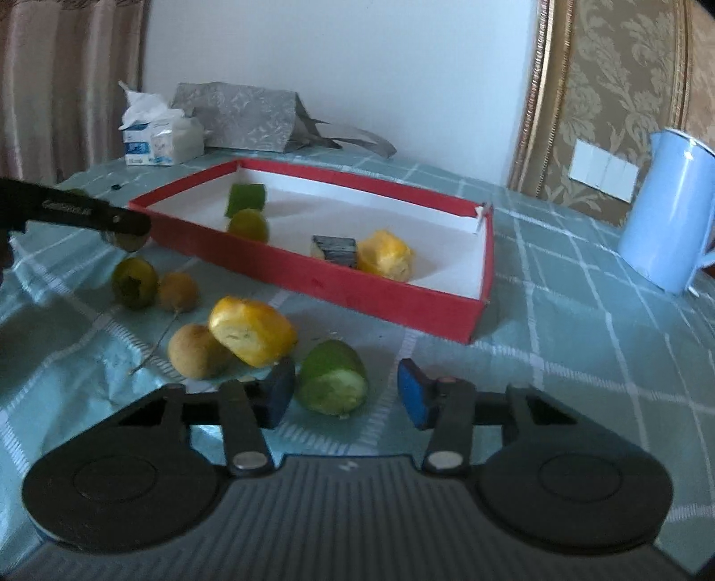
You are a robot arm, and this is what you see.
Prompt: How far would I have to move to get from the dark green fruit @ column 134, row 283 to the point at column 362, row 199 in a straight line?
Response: About 263 millimeters

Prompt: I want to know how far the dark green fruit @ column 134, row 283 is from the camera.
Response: About 181 millimeters

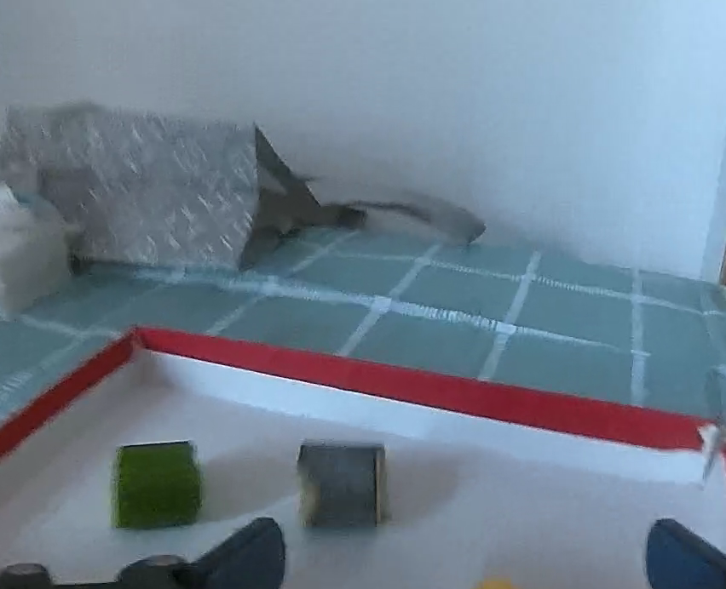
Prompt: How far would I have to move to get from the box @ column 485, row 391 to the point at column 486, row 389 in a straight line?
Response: About 1 millimeter

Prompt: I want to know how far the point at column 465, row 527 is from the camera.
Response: About 246 millimeters

